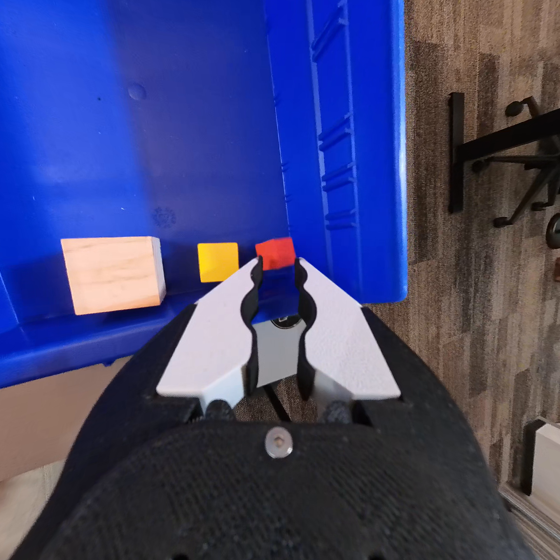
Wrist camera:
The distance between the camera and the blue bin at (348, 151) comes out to 124 millimetres.
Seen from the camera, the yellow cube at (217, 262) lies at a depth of 154 millimetres.
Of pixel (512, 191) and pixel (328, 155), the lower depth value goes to pixel (328, 155).
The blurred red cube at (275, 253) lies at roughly 144 millimetres from the camera.
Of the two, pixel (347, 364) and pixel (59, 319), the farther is pixel (59, 319).
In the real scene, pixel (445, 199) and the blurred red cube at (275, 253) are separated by 1451 millimetres, point to point.
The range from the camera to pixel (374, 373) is 68 millimetres.
